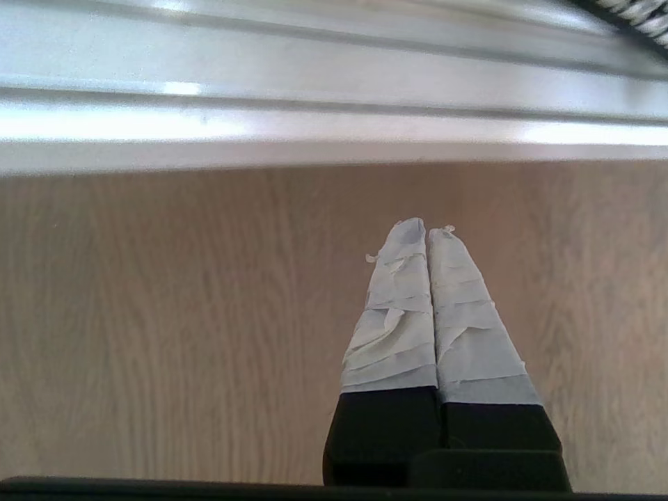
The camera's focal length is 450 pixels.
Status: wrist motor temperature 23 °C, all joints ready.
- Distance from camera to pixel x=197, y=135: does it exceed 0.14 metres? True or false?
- true
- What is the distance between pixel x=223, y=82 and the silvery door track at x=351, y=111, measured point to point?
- 0.077 metres
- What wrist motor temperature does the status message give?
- 23 °C
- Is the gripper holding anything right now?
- No, there is nothing between its fingers.
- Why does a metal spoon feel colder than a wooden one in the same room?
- Metal conducts heat away from your hand faster than wood does.
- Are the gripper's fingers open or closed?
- They are closed, or very nearly so, with the two fingers side by side.
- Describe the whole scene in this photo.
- Two gripper fingers wrapped in pale, wrinkled tape point away from the camera over a brown wood-grain surface. A shiny silvery strip with long ridges runs across the top of the view. A bit of something dark with a patterned texture shows in the top right corner.
